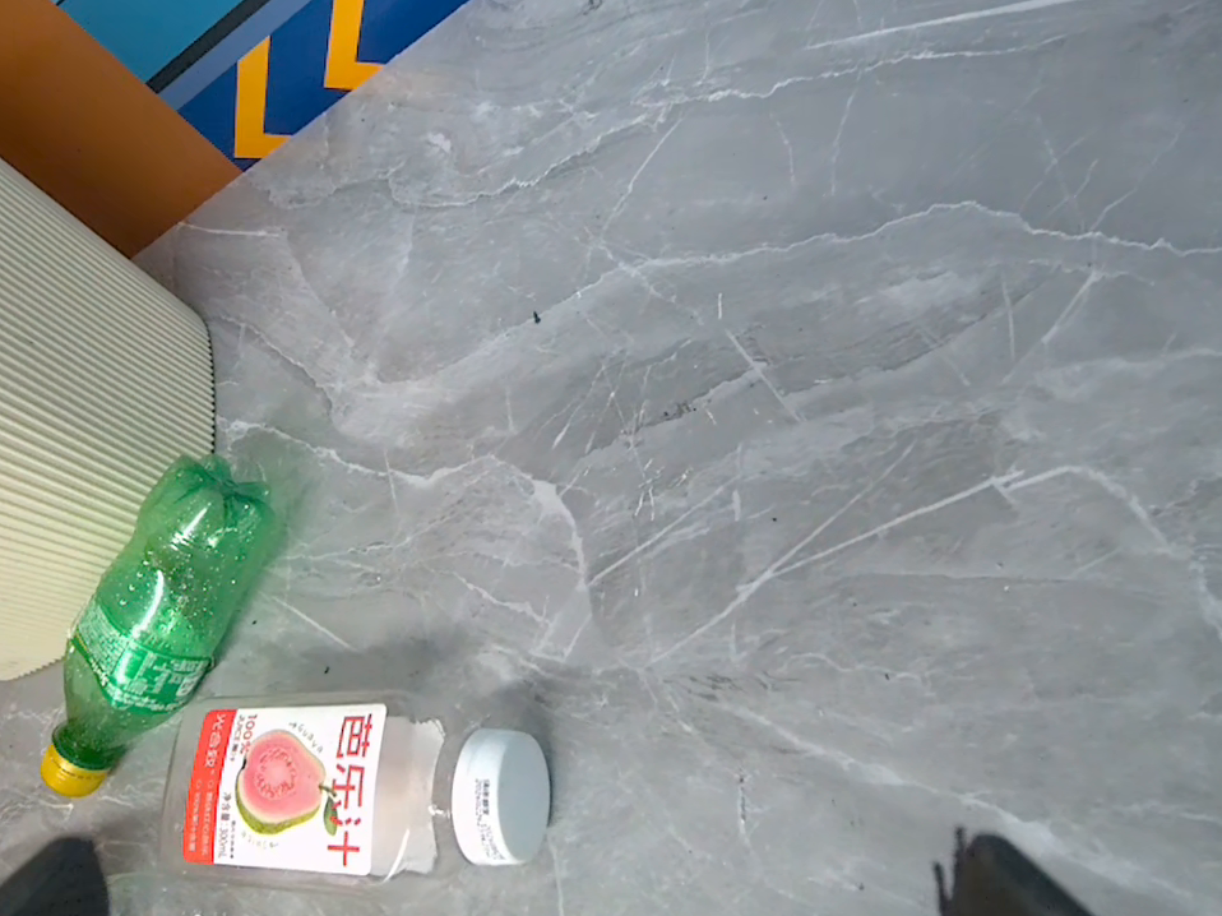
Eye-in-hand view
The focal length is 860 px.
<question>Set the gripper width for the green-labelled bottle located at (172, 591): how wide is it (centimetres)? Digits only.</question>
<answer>5.9</answer>
